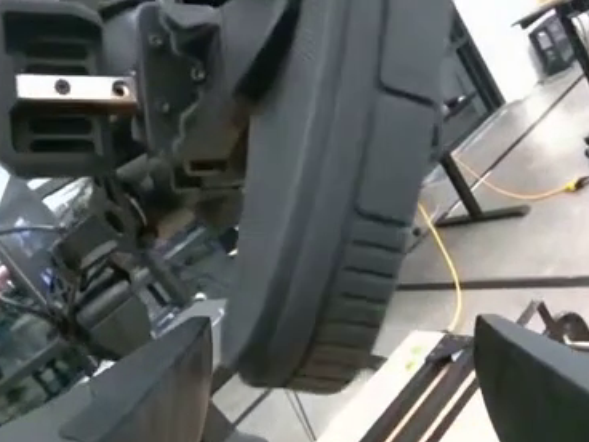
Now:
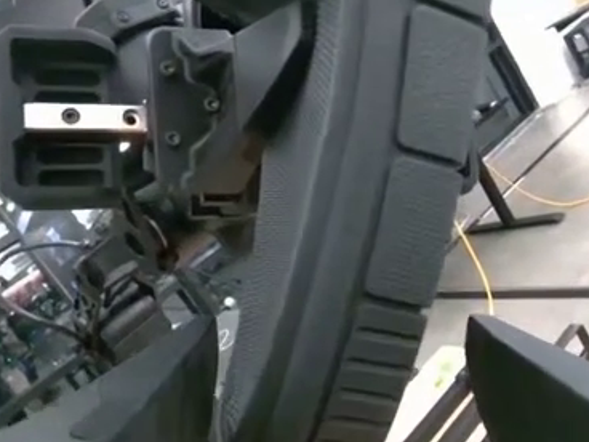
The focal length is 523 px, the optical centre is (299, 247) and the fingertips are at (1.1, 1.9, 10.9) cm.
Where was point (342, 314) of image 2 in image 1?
[338, 233]
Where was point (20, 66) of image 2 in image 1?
[11, 39]
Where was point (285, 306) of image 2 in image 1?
[288, 231]
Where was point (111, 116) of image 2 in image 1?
[100, 87]
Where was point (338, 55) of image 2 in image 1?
[330, 11]
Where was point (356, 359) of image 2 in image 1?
[350, 268]
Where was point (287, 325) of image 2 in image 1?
[291, 243]
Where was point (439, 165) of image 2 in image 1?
[417, 104]
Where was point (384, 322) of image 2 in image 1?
[375, 236]
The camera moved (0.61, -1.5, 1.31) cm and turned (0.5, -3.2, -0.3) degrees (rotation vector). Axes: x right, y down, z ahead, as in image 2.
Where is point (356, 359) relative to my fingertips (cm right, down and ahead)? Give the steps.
Same point in image 1: (350, 268)
Lens distortion: small
Corrected for the turn = (350, 268) rotated by (-0.5, 3.2, 0.3) degrees = (380, 273)
Parallax in y = 273 - 359 = -86 px
Pixels from centre = 273 - 247 = 26 px
Depth = (focal length × move down - pixels from centre × move ahead) / parallax = (523 × (-1.5) - 26 × 1.31) / (-86) = (-784.5 - 34.06) / (-86) = -818.56 / (-86) = 9.5 cm
Right of the camera = (x - centre x) × depth / focal length = (356 - 299) × 9.5 / 523 = 1.0 cm
Down from the camera = (y - centre y) × depth / focal length = (359 - 247) × 9.5 / 523 = 2.0 cm
Offset = (right, down, depth) - fingertips = (1.0, 2.0, 9.5) - (1.1, 1.9, 10.9) = (-0.1, 0.1, -1.4) cm
Between the fingers? yes
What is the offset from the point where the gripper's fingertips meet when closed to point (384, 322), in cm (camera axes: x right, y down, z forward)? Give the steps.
Same point in image 1: (375, 236)
Lens distortion: small
Corrected for the turn = (375, 236) rotated by (-0.5, 3.2, 0.3) degrees = (405, 241)
Parallax in y = 241 - 322 = -81 px
Pixels from centre = 241 - 247 = -6 px
Depth = (focal length × move down - pixels from centre × move ahead) / parallax = (523 × (-1.5) - (-6) × 1.31) / (-81) = (-784.5 - (-7.86)) / (-81) = -776.64 / (-81) = 9.6 cm
Right of the camera = (x - centre x) × depth / focal length = (384 - 299) × 9.6 / 523 = 1.6 cm
Down from the camera = (y - centre y) × depth / focal length = (322 - 247) × 9.6 / 523 = 1.4 cm
Offset = (right, down, depth) - fingertips = (1.6, 1.4, 9.6) - (1.1, 1.9, 10.9) = (0.5, -0.5, -1.3) cm
Between the fingers? yes
